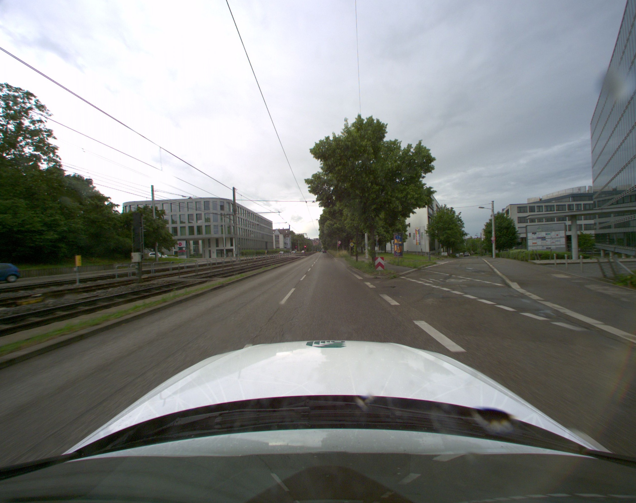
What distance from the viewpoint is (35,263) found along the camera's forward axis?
22.4m

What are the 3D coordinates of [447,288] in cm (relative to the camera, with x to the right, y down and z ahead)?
(474, 145, 903)

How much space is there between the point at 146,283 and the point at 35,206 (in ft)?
88.8

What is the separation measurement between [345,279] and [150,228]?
103 feet

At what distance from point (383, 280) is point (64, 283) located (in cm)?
1823

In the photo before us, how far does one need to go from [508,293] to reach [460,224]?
60.8 metres

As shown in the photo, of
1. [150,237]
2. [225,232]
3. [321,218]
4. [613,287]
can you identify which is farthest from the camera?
[225,232]

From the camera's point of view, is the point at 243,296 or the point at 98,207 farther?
the point at 98,207

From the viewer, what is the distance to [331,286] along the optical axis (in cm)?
1009

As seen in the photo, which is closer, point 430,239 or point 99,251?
point 99,251

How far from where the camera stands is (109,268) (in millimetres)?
26849

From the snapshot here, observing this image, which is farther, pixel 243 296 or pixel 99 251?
pixel 99 251

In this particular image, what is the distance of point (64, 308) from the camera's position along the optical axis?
25.6ft

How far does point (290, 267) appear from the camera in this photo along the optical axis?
2164 centimetres

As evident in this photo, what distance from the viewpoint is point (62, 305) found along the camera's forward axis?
7933mm

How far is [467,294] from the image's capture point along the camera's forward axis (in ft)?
26.0

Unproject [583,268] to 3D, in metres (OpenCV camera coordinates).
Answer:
(15.60, 1.06, 14.22)

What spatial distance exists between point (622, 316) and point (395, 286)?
5.70 meters

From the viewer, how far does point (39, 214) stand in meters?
25.1

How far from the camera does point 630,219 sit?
3094cm

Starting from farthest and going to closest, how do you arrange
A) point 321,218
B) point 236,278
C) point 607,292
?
point 321,218, point 236,278, point 607,292

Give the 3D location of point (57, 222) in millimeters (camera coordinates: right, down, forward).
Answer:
(-26021, -2680, 23326)

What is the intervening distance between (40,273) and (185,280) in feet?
58.5
